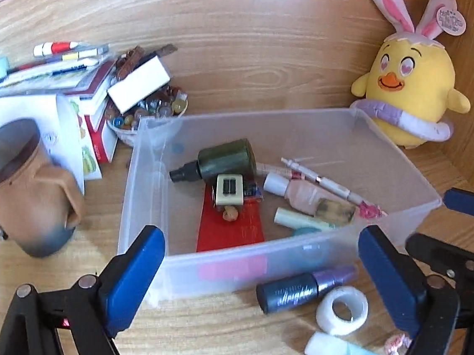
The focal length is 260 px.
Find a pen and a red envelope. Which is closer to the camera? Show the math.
Pen: at (324, 182), depth ≈ 28.6 cm
Red envelope: at (231, 225), depth ≈ 21.8 cm
Depths: 21.8 < 28.6
Closer to the camera: red envelope
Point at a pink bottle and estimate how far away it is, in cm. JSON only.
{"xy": [300, 190], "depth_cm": 26.4}
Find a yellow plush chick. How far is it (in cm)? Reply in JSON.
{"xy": [408, 88], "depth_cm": 30.5}
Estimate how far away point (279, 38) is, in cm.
35.1
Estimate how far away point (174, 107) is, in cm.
30.2
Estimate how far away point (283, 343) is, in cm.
16.0
